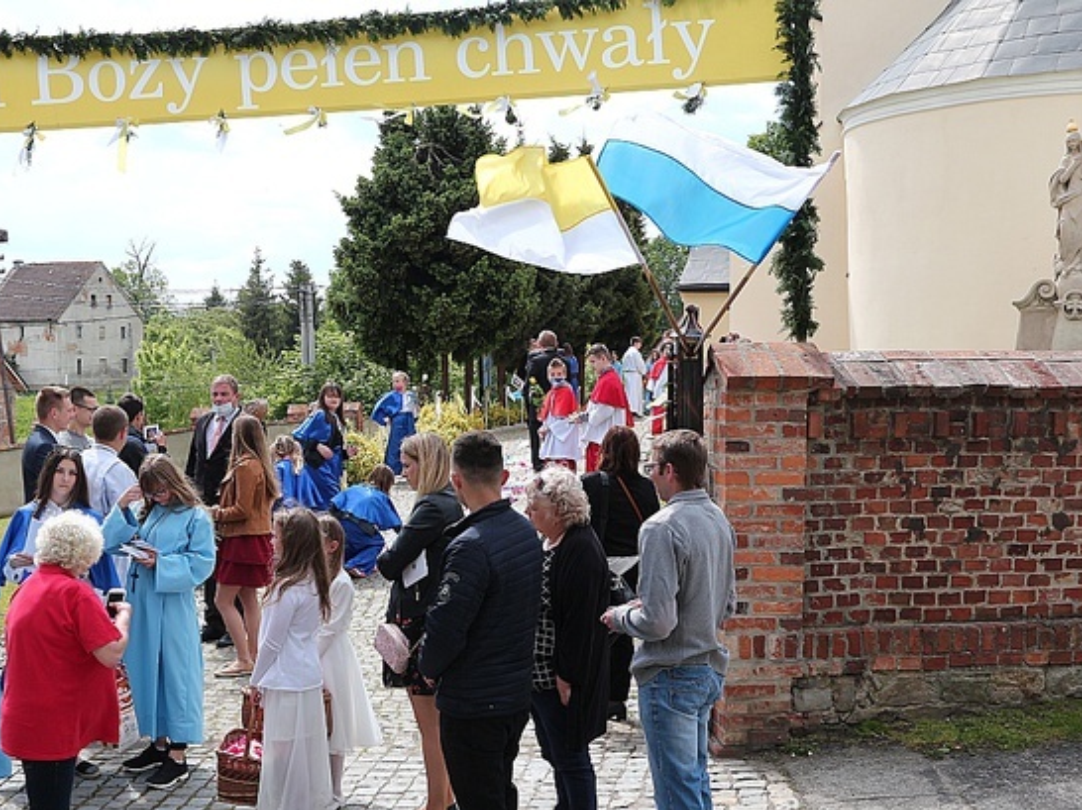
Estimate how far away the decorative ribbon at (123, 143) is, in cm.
893.8
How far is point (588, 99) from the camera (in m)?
8.695
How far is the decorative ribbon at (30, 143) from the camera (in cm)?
891.4
